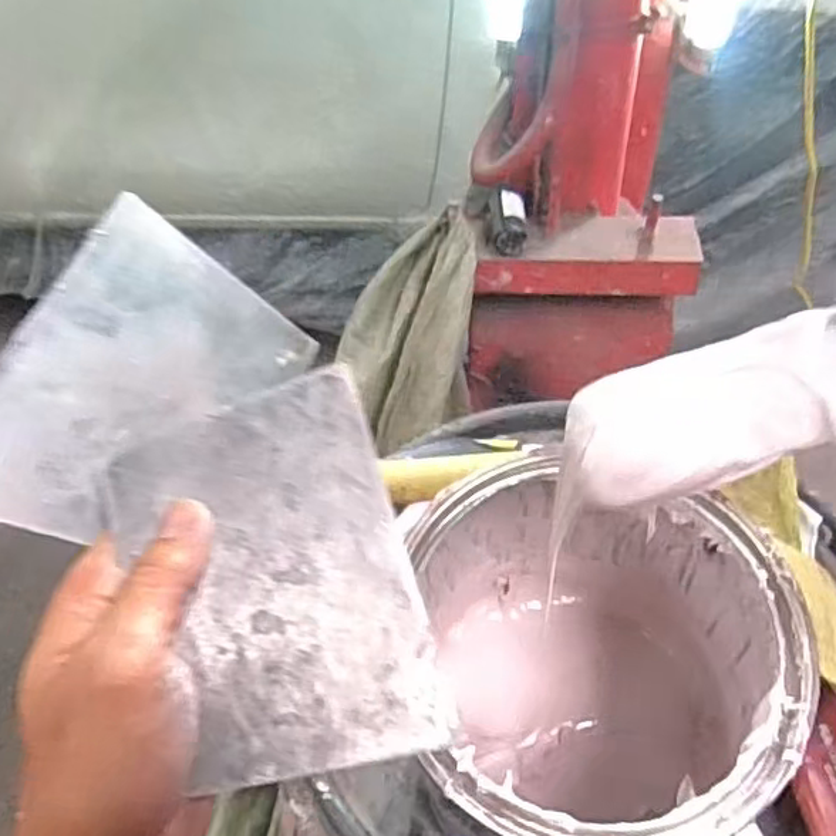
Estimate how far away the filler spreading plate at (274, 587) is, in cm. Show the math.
Edges: (229, 405), (338, 771)
Real size ≈ 13.2 cm
Apparent size = √((338 − 229)² + (771 − 405)²) = 382 px
Focal length ≈ 800 px
Distance from the camera = focal length × real size / apparent size = 800 × 13.2 / 382 = 27.6 cm
